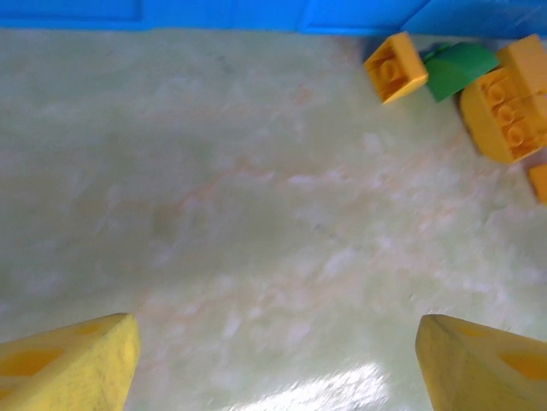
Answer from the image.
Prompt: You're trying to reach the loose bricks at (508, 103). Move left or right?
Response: right

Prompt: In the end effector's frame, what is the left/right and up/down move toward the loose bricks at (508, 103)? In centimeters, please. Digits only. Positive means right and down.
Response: 16.3, -2.0

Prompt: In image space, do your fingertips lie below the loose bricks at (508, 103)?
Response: yes

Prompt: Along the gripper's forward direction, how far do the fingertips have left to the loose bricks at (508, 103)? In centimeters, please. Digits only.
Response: 17.6

